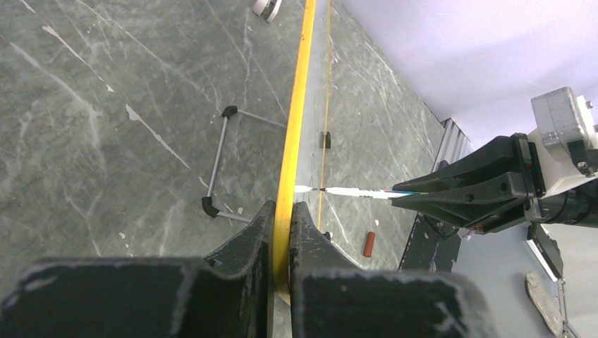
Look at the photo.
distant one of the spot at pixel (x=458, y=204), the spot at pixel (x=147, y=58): the spot at pixel (x=147, y=58)
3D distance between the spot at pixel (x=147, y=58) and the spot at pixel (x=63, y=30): 8 cm
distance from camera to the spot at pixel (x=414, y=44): 76 cm
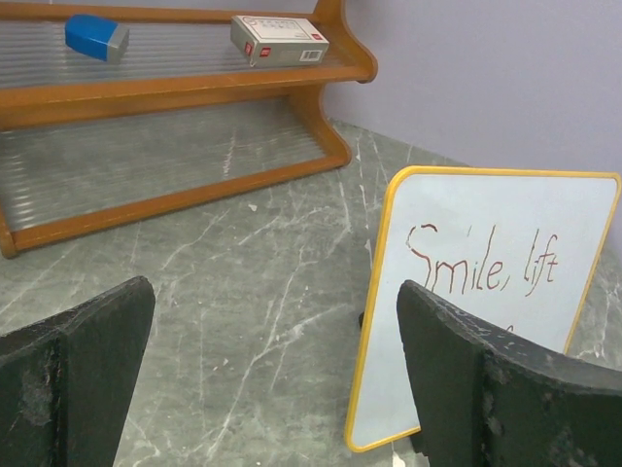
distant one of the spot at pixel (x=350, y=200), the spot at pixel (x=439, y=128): the spot at pixel (x=439, y=128)
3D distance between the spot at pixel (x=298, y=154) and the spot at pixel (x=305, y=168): 5 cm
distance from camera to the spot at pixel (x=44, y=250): 42 cm
